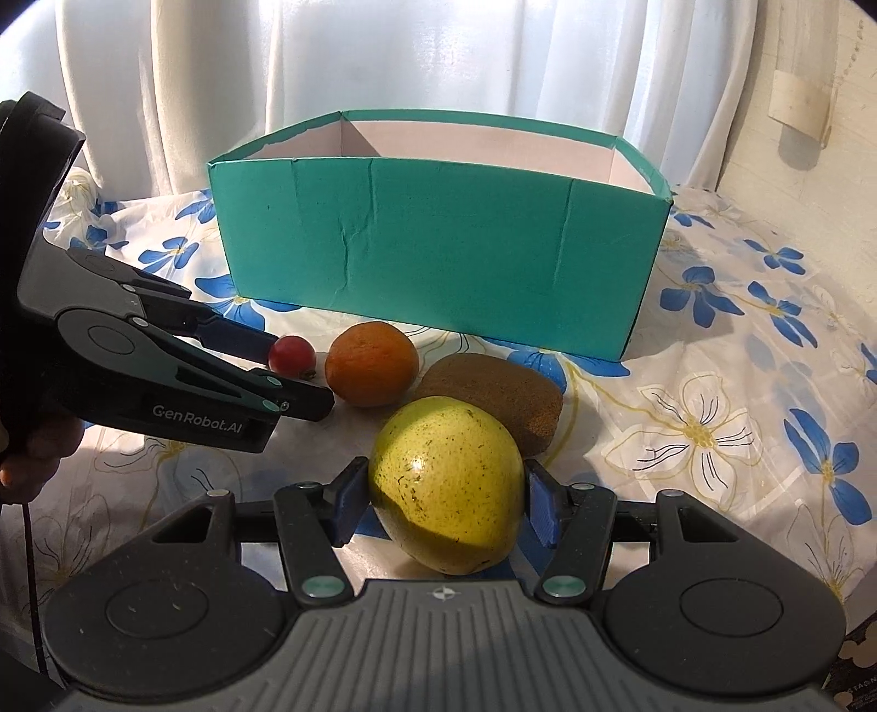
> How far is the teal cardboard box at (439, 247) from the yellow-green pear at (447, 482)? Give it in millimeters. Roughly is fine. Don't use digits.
one hundred forty-seven millimetres
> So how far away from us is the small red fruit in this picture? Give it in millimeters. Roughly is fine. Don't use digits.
two hundred eleven millimetres
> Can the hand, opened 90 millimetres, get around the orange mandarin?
yep
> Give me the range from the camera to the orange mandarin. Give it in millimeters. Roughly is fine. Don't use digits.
one hundred ninety-one millimetres
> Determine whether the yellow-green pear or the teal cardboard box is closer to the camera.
the yellow-green pear
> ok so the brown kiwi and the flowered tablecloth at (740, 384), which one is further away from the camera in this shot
the flowered tablecloth
